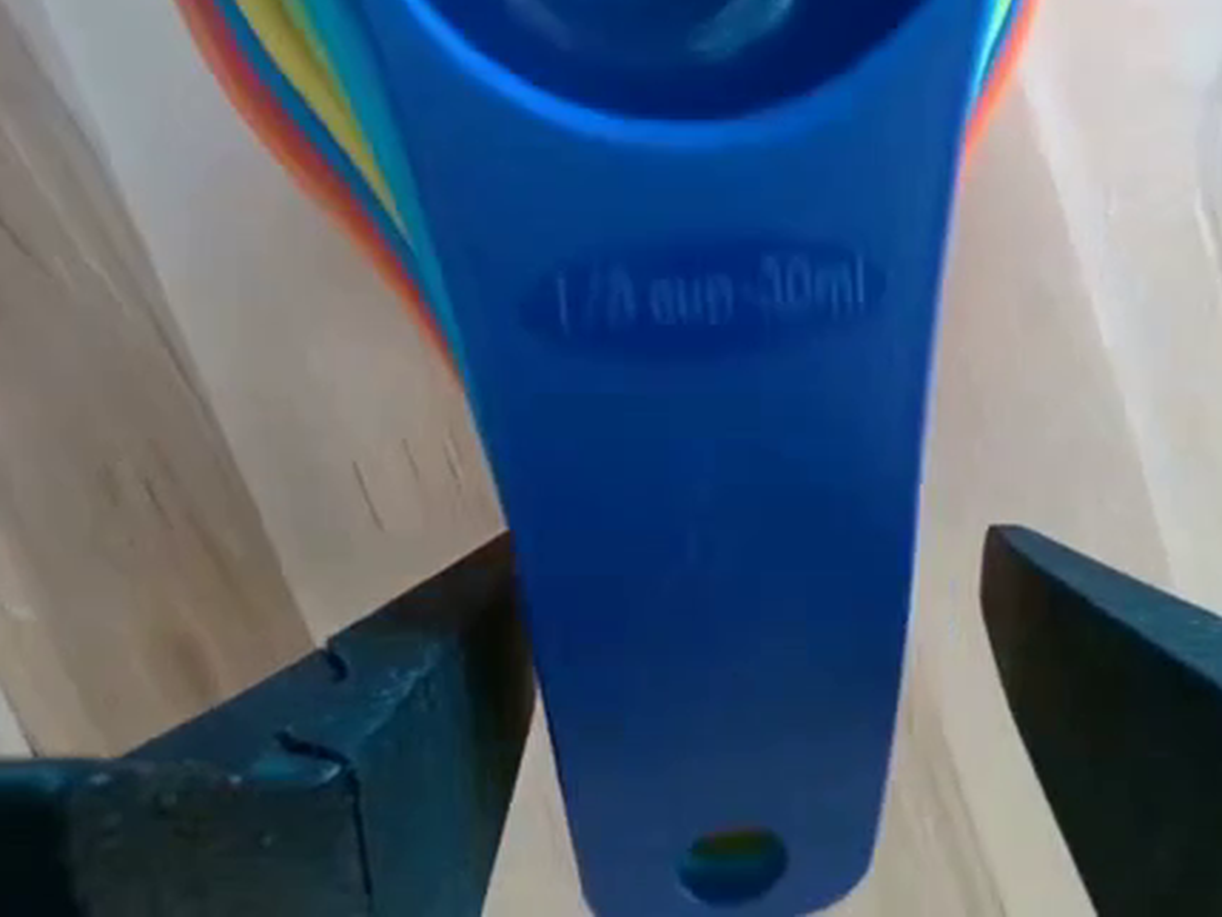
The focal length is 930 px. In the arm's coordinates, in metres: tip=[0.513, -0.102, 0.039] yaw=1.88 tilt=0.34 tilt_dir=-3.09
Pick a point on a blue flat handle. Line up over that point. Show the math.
Blue flat handle: pixel (713, 488)
Going straight down, the gripper lands at: (773, 565)
Offset right in the picture ≈ -0.011 m
Offset up in the picture ≈ 0.013 m
Picture right, in the arm's axes = (cos(yaw), sin(yaw)) = (cos(1.88), sin(1.88)) = (-0.304, 0.953)
Picture up, in the arm's axes = (-sin(yaw), cos(yaw)) = (-0.953, -0.304)
Move = offset right * picture right + offset up * picture up = -0.011 * (-0.304, 0.953) + 0.013 * (-0.953, -0.304) = (-0.009, -0.014) m
Target = tip + move = (0.513, -0.102) + (-0.009, -0.014) = (0.504, -0.116) m
Length of the move = sqrt((-0.009)^2 + (-0.014)^2) = 0.017 m
Lined up to begin with (within 0.02 m)? 0.017 < 0.02, so yes
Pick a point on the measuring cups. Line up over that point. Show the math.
Measuring cups: pixel (713, 64)
Going straight down, the gripper lands at: (773, 565)
Offset right in the picture ≈ -0.013 m
Offset up in the picture ≈ 0.043 m
Picture right, in the arm's axes = (cos(yaw), sin(yaw)) = (cos(1.88), sin(1.88)) = (-0.304, 0.953)
Picture up, in the arm's axes = (-sin(yaw), cos(yaw)) = (-0.953, -0.304)
Move = offset right * picture right + offset up * picture up = -0.013 * (-0.304, 0.953) + 0.043 * (-0.953, -0.304) = (-0.037, -0.025) m
Target = tip + move = (0.513, -0.102) + (-0.037, -0.025) = (0.476, -0.127) m
Length of the move = sqrt((-0.037)^2 + (-0.025)^2) = 0.045 m
Lined up to begin with (within 0.02 m)? 0.045 >= 0.02, so no
